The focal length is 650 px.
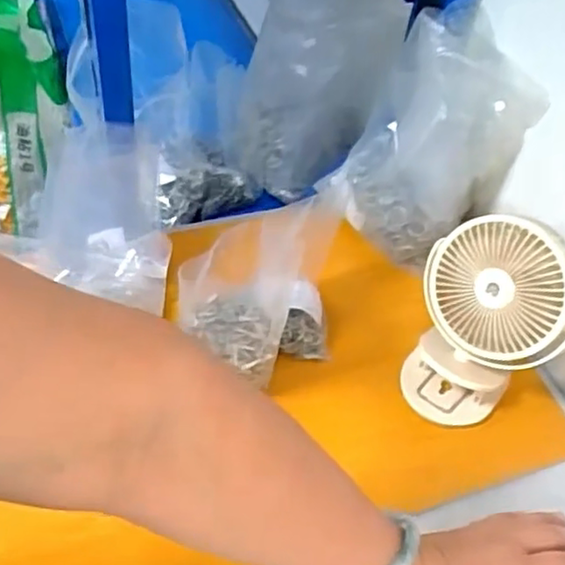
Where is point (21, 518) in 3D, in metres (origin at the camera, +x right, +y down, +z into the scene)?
(-0.220, 0.198, 0.534)

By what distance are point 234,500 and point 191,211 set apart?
2.456 feet

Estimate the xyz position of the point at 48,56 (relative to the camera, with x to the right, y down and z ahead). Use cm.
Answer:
(-43.4, -41.8, 120.7)

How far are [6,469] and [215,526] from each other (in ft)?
0.343

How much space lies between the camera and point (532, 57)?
65.1 cm

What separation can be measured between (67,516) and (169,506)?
0.313 meters

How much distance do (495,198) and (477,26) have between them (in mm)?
182

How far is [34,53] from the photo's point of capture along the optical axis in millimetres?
1198

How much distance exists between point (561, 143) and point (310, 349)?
32.7cm

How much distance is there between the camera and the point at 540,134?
673 millimetres

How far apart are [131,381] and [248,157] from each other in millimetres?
800

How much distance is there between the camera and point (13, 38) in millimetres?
1169

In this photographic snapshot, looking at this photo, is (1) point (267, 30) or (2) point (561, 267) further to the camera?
(1) point (267, 30)

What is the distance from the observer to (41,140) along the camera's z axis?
1320mm

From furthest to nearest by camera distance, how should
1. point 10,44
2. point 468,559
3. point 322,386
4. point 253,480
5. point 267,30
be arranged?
point 10,44
point 267,30
point 322,386
point 468,559
point 253,480

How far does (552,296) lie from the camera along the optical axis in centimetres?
57.7

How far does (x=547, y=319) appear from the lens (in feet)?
1.911

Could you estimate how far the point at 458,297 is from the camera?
63.6 centimetres

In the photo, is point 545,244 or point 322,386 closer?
point 545,244

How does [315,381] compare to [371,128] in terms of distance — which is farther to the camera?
[371,128]

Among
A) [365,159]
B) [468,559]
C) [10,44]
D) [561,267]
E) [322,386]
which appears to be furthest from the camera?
[10,44]

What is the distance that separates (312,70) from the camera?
35.04 inches

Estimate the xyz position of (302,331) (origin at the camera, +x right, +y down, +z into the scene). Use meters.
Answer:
(0.021, 0.051, 0.676)
